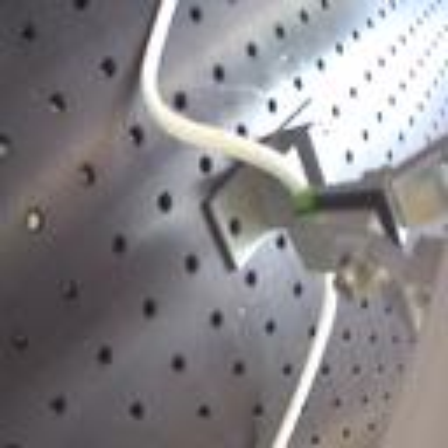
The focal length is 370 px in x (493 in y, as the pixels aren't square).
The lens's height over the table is 0.143 m.
